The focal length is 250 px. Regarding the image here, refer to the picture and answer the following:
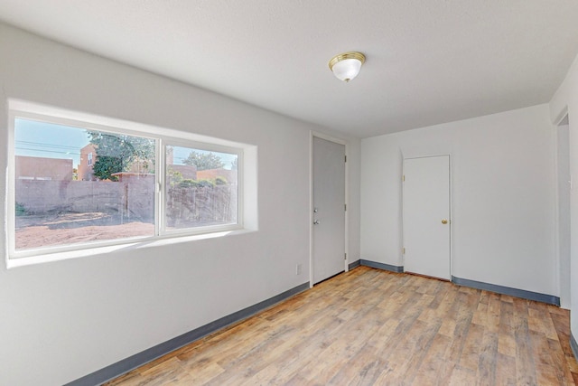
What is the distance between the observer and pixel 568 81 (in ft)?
7.02

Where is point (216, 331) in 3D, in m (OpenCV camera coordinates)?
(-0.71, 1.35, 2.43)

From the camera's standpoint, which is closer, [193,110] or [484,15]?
[484,15]

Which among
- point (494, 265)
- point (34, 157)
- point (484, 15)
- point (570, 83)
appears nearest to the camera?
point (484, 15)

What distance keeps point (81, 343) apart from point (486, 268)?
173 inches

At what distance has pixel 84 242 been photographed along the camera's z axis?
6.17 feet

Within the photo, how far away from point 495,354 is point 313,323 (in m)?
1.54

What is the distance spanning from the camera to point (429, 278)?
385 centimetres

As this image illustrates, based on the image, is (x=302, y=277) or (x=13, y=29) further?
(x=302, y=277)

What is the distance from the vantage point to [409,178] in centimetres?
409

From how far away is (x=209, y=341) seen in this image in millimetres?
2275

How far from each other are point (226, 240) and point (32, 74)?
184cm

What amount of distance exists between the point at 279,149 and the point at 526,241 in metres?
3.25

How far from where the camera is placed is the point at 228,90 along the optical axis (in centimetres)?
243

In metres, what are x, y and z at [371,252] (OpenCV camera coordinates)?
(1.49, 1.08, 4.49)

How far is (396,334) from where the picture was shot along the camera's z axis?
2373mm

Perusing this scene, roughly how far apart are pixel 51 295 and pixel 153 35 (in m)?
1.77

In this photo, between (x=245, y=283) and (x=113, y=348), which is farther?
(x=245, y=283)

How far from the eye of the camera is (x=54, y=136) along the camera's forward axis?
1.79m

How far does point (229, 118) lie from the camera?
8.51 feet

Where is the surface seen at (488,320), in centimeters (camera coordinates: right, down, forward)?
(208, 133, 260)

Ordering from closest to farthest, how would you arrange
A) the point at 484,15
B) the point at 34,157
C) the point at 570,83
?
the point at 484,15 < the point at 34,157 < the point at 570,83

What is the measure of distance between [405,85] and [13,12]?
2.77 meters
